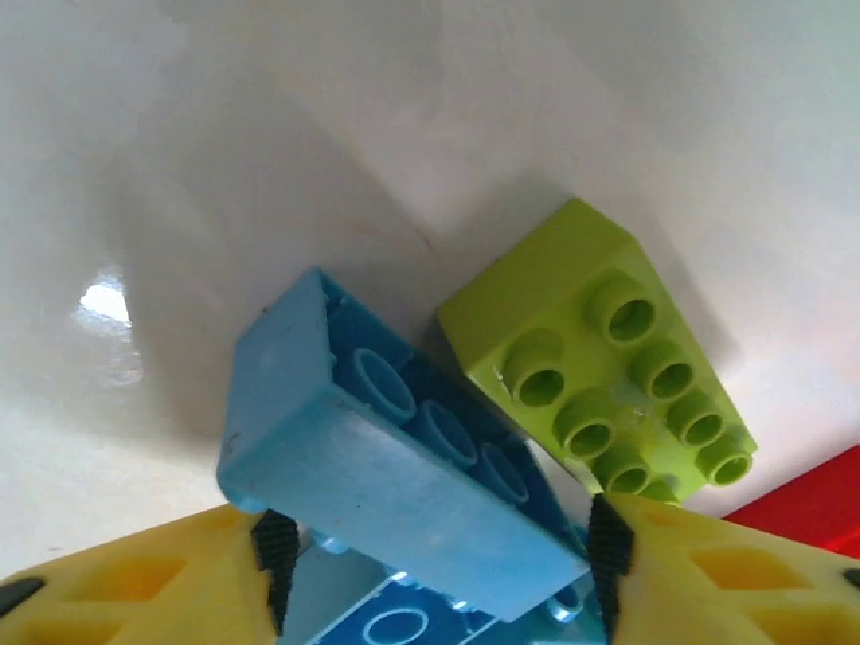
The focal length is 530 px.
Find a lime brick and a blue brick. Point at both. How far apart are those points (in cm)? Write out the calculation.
Lime brick: at (569, 332), depth ≈ 7.9 cm
Blue brick: at (317, 450), depth ≈ 6.3 cm
Offset in the image plane ≈ 3.7 cm
Depth offset = 7.9 - 6.3 = 1.6 cm
Distance = √(offset in the image plane² + depth offset²) = √(3.7² + 1.6²) = 4.0 cm
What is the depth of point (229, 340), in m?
0.088
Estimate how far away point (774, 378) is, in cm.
12.7
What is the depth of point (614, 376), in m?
0.085
